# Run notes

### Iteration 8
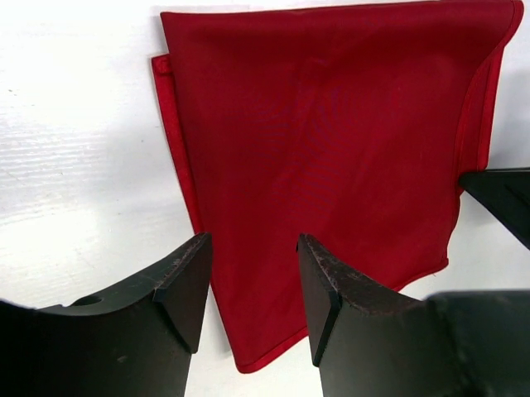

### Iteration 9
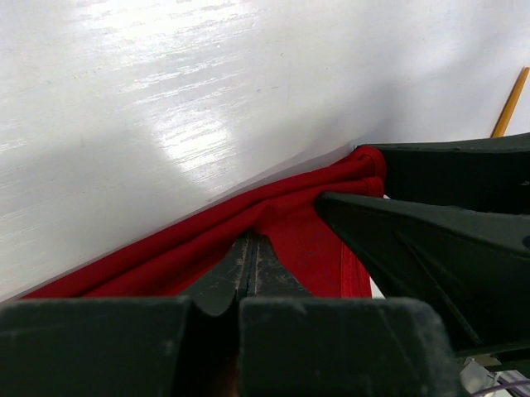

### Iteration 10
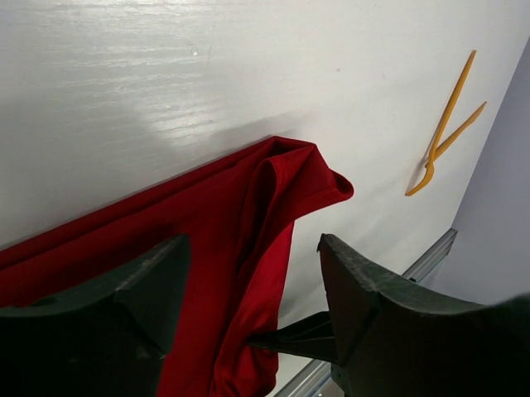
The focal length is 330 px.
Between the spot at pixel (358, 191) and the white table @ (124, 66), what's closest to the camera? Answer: The white table @ (124, 66).
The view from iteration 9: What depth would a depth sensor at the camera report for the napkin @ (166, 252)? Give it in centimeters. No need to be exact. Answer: 13 cm.
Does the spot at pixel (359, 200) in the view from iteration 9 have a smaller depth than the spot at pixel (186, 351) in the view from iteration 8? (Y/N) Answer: N.
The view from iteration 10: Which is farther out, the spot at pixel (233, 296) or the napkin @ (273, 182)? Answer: The spot at pixel (233, 296).
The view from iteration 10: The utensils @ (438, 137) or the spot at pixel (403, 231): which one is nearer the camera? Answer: The utensils @ (438, 137).
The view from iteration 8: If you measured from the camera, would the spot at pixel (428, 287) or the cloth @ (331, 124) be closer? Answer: The cloth @ (331, 124).
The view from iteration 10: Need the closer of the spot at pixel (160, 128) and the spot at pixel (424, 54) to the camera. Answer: The spot at pixel (160, 128).
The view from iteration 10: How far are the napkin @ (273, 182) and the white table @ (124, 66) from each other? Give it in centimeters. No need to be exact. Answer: 10 cm.
